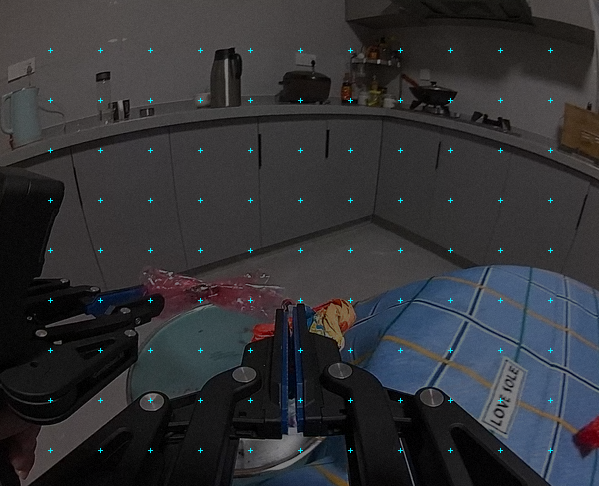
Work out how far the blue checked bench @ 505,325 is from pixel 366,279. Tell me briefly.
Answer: Just about 1.15 m.
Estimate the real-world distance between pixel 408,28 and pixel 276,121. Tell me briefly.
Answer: 1.55 m or so.
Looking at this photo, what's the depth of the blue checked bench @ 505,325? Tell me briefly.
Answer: 0.29 m.
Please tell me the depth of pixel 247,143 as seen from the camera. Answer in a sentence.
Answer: The camera is 1.22 m from pixel 247,143.
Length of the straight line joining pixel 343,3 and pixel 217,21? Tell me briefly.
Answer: Just about 1.06 m.
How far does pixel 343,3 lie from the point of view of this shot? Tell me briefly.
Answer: 1.71 m, roughly.
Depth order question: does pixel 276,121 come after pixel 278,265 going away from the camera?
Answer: No.
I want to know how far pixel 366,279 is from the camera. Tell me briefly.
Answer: Close to 1.44 m.
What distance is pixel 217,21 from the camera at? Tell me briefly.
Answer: 1.34 m from the camera.
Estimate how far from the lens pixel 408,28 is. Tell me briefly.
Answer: About 1.74 m from the camera.
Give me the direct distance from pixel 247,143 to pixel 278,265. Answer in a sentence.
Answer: I get 0.64 m.
